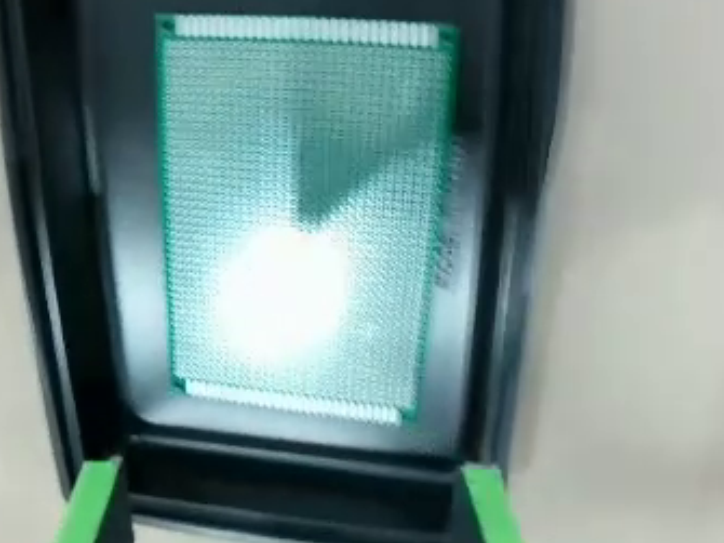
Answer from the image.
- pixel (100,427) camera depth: 24 cm
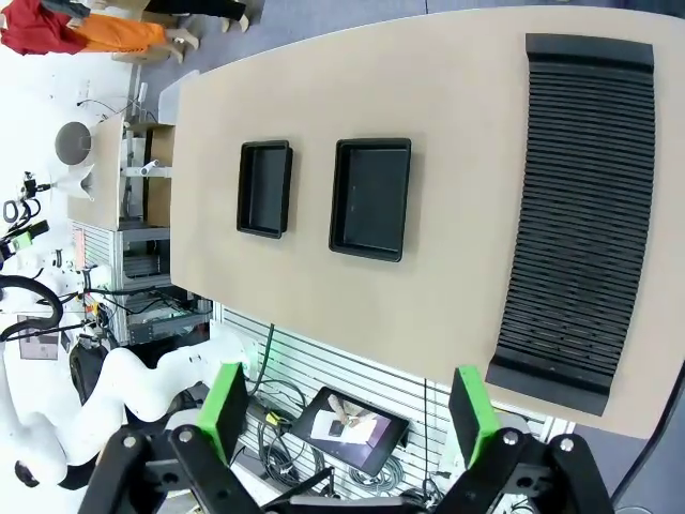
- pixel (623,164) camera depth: 37 cm
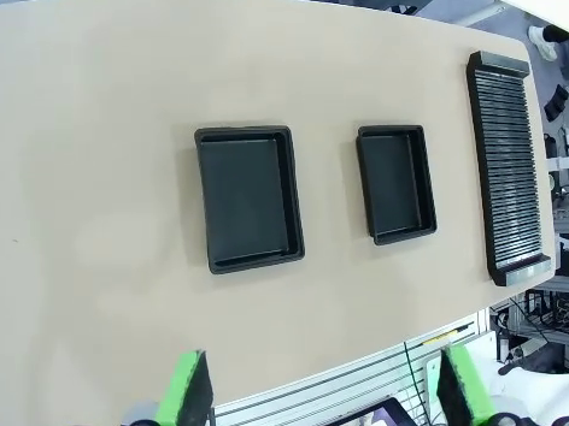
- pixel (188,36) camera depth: 58 cm
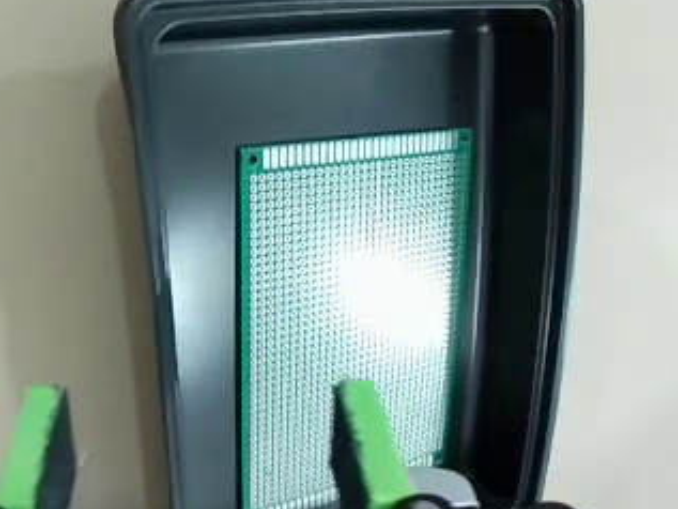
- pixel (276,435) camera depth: 23 cm
